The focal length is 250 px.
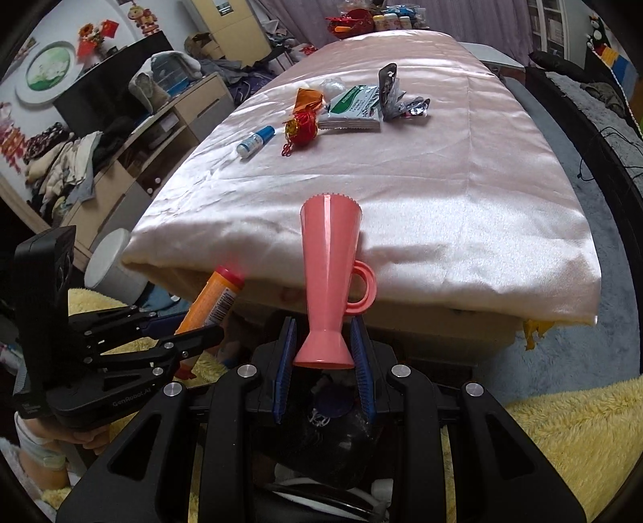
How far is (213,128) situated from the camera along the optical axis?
4.674 ft

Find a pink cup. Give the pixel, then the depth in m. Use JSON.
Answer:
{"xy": [330, 282], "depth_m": 0.115}

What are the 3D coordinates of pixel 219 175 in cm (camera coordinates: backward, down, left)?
(-27.4, -11.0, 12.5)

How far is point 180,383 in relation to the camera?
2.55 inches

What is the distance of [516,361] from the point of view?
13.64 inches

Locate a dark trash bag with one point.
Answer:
(322,439)

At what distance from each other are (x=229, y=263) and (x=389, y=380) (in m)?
0.16

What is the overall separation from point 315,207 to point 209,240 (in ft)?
0.41

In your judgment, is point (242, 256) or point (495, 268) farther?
point (242, 256)

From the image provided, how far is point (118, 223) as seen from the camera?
0.97m

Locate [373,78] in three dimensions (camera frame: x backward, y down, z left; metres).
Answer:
(-0.312, -0.302, -0.086)

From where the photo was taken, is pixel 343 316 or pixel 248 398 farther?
pixel 343 316

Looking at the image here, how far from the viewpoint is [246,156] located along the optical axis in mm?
269

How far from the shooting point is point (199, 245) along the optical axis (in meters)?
0.21

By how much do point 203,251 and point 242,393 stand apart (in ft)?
0.57

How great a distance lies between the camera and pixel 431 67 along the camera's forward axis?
0.29 m

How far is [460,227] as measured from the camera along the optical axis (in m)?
0.13

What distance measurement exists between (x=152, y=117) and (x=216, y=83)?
22.29 inches

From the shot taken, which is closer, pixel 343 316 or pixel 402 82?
pixel 343 316
